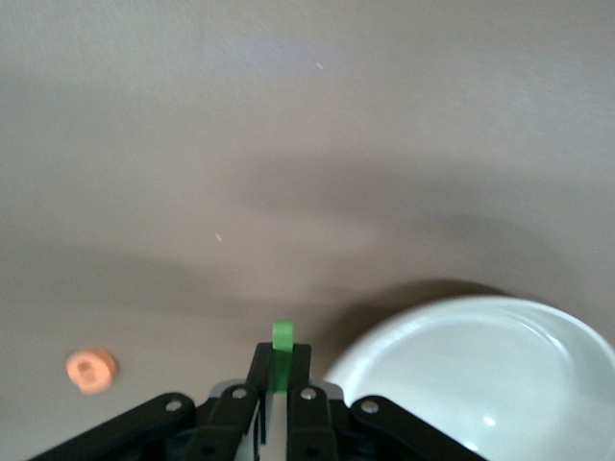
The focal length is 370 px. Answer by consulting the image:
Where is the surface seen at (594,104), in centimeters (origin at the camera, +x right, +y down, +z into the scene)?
(14.7, -6.6, 19.1)

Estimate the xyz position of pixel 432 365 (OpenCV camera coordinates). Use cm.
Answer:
(7.7, 8.4, 23.2)

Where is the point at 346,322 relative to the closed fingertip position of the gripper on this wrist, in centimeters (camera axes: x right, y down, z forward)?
(3.3, -0.5, 6.3)

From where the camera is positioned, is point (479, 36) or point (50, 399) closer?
point (479, 36)

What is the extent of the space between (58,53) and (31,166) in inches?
2.35

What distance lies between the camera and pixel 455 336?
225mm

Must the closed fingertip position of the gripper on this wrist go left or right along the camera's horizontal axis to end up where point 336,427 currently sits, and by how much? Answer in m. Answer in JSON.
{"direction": "right", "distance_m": 0.019}

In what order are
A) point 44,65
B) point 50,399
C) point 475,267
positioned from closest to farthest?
point 44,65
point 475,267
point 50,399

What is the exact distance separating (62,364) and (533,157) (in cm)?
30.5

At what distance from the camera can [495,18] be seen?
0.581 feet

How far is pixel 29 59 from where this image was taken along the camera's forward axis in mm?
177

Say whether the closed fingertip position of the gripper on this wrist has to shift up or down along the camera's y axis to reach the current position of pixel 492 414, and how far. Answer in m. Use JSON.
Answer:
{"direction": "down", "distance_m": 0.063}

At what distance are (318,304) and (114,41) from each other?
173mm

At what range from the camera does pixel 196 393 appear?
242 mm

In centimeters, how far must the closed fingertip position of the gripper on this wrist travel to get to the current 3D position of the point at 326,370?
8.3

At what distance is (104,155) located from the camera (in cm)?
19.3

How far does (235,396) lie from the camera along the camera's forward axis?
116 millimetres

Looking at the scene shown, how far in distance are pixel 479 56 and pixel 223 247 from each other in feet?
0.54

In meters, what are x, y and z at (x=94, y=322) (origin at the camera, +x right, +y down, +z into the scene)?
(-0.130, 0.055, 0.223)

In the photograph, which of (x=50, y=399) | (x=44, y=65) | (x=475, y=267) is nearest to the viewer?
(x=44, y=65)

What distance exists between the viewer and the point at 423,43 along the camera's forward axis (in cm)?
18.0

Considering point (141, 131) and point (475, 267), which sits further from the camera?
point (475, 267)

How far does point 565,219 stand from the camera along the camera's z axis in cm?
21.0

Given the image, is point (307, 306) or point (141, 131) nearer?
point (141, 131)

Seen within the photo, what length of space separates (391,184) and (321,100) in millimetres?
58

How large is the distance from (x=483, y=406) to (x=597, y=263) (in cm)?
11.5

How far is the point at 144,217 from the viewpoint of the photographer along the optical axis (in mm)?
204
